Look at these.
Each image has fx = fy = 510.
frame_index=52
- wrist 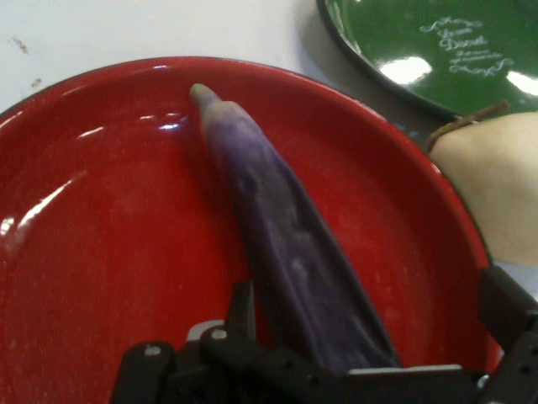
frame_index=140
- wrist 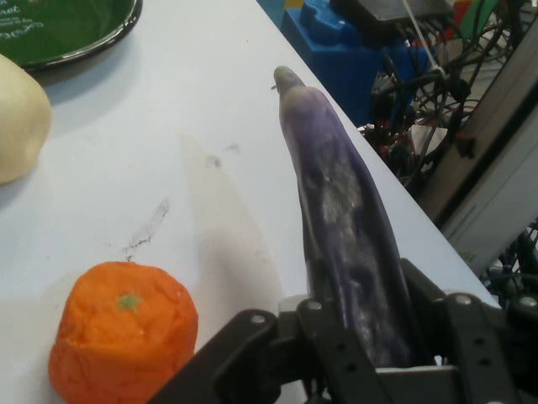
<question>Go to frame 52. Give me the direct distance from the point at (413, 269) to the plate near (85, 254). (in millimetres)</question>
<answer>156 millimetres</answer>
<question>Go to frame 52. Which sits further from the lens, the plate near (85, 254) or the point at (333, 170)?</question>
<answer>the point at (333, 170)</answer>
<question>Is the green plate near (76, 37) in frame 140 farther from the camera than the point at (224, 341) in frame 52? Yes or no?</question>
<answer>yes</answer>
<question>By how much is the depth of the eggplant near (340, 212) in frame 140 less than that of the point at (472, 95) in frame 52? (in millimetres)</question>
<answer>163 millimetres</answer>
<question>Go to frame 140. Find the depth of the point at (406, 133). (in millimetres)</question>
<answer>777 millimetres</answer>
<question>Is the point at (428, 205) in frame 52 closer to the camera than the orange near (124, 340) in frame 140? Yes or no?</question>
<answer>no</answer>
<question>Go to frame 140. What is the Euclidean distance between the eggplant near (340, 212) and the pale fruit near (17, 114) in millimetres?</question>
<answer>178 millimetres</answer>
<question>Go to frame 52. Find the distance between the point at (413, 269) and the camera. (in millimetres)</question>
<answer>250 millimetres</answer>
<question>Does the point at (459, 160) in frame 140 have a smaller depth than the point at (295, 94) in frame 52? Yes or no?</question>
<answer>no</answer>
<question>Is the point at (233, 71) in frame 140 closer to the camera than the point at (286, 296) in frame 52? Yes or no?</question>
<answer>no</answer>
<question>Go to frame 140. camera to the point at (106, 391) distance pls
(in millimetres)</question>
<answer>202 millimetres</answer>
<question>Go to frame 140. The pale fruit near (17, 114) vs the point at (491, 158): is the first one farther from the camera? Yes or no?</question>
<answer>no</answer>
